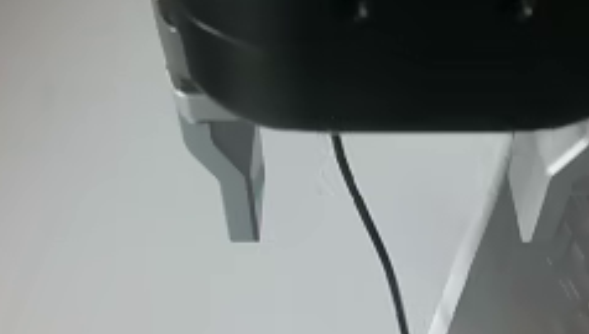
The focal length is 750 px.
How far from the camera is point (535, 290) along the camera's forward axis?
35.2cm

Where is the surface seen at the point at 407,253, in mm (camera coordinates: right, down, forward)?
(57, 44, 377)

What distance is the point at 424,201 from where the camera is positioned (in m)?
0.390

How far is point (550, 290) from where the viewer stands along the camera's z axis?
350 mm

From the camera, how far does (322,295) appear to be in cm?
37.3

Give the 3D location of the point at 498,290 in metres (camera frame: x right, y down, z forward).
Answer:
(0.098, 0.060, 0.355)

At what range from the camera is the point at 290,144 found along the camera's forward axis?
1.419 ft

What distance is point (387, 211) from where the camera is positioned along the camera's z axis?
391 millimetres

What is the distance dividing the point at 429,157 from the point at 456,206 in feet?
0.112

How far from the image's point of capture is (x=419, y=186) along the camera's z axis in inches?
15.57

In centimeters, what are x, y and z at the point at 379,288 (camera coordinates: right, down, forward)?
(4.2, 6.0, 37.0)

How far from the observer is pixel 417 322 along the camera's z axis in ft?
1.170

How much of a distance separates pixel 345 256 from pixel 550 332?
0.349 feet

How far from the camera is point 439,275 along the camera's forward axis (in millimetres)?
367
